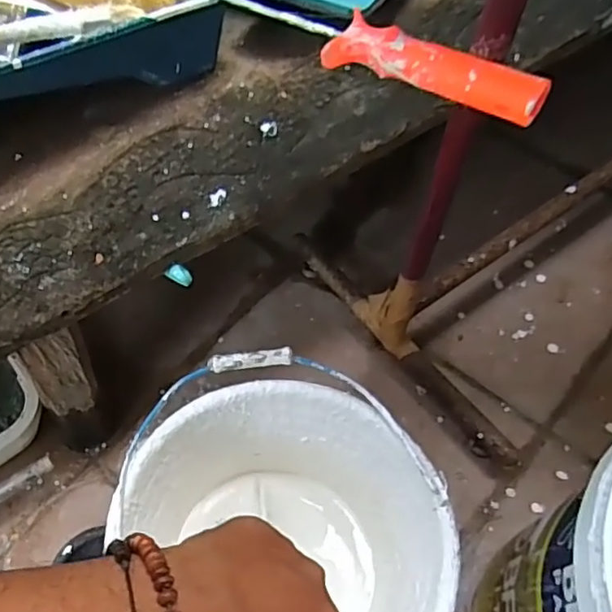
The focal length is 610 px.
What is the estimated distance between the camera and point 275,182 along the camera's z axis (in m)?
0.597

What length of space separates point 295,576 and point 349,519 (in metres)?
0.364

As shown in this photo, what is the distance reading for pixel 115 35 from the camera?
0.505 metres

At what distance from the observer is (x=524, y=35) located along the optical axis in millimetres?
683

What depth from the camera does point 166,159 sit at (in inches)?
22.27

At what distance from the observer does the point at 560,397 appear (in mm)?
813

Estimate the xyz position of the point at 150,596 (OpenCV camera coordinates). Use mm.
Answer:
(-66, 123, 239)

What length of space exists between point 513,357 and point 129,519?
54.8cm

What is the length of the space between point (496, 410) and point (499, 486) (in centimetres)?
9.8

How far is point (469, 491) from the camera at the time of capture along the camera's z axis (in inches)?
29.02

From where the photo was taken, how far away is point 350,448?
611mm

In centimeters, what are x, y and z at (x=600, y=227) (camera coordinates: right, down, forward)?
(41.0, -10.5, 95.4)

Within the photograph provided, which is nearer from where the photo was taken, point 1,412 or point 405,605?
point 405,605

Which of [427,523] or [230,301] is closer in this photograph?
[427,523]

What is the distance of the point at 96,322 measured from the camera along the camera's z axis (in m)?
0.830

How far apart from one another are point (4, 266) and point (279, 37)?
357mm

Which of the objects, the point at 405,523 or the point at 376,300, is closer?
the point at 405,523

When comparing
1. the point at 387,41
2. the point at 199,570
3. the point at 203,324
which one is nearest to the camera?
the point at 199,570

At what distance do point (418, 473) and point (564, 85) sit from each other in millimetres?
714

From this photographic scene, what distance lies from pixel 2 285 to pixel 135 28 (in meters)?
0.243

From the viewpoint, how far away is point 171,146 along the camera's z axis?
569mm

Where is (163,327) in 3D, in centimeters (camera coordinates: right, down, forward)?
(-20.3, 3.3, 83.6)

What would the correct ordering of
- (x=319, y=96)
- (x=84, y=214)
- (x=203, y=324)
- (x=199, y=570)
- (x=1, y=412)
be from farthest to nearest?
(x=203, y=324), (x=1, y=412), (x=319, y=96), (x=84, y=214), (x=199, y=570)
